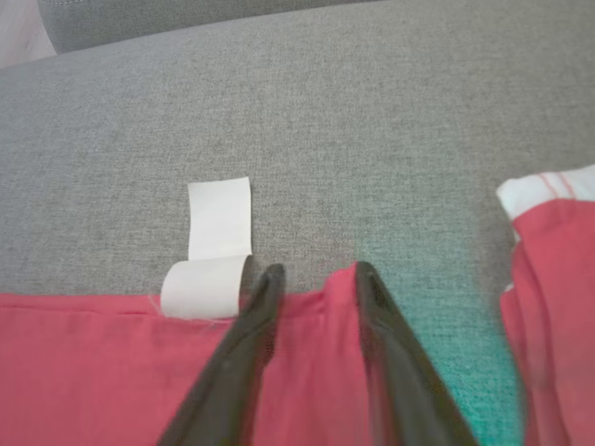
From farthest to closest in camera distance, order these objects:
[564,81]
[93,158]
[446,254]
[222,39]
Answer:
[222,39]
[93,158]
[564,81]
[446,254]

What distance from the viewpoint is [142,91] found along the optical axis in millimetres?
173

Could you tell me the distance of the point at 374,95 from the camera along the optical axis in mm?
140

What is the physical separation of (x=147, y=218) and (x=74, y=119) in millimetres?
89

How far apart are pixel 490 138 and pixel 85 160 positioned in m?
0.186

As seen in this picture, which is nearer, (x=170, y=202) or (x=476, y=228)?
(x=476, y=228)

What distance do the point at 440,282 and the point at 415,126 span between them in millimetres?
67

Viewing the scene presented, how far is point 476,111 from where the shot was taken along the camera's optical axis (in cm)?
12.6

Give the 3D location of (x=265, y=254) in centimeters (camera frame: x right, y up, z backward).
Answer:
(-1.2, -1.2, -11.7)

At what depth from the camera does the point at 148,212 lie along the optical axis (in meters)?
0.135

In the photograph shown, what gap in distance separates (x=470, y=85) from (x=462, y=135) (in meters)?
0.029

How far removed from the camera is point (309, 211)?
12.1 cm

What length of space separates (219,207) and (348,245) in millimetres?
55

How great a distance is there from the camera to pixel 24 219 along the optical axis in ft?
0.491

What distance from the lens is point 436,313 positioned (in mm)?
96

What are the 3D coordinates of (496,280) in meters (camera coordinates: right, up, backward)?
(0.067, -0.019, -0.097)

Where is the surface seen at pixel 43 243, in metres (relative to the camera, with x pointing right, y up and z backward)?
(-0.115, -0.009, -0.141)

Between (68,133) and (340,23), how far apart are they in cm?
15.8

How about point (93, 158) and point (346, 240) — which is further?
point (93, 158)

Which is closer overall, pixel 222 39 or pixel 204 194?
pixel 204 194

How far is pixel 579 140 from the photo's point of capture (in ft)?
0.368

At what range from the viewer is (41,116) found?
183 mm

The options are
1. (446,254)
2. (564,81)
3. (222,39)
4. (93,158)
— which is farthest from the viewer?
(222,39)
